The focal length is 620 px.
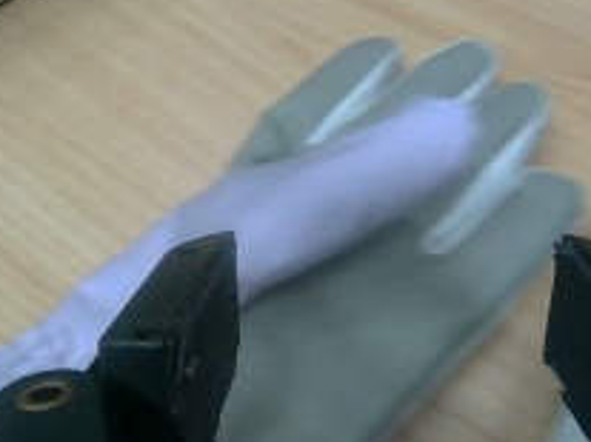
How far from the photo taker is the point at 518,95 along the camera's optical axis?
8.91 inches

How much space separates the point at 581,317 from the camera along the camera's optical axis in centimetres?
8.5

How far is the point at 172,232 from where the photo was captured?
18.7 centimetres

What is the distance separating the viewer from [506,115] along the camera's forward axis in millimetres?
221

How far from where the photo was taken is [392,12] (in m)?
0.289

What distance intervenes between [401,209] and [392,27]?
0.144 meters

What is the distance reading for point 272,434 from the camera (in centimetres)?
16.1

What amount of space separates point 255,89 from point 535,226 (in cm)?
13.1

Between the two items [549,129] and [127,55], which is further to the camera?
[127,55]

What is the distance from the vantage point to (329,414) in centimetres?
16.5

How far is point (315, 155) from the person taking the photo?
0.171 m

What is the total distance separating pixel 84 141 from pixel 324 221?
0.442 ft

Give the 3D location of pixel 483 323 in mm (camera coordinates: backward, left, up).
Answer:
(-185, -58, -31)

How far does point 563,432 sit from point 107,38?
247mm

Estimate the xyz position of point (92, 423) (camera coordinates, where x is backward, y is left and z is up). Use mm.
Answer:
(-62, 20, -20)

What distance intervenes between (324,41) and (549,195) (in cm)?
12.8

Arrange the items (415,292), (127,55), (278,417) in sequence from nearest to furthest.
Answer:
(278,417), (415,292), (127,55)

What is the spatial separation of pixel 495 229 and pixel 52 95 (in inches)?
7.52

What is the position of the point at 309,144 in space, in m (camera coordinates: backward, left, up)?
(-0.214, -0.005, 0.026)

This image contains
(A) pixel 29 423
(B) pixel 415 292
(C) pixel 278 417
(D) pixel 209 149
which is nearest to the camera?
(A) pixel 29 423

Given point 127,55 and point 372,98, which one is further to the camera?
point 127,55

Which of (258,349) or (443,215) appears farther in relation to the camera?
(443,215)

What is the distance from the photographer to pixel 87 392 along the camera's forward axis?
0.067 m
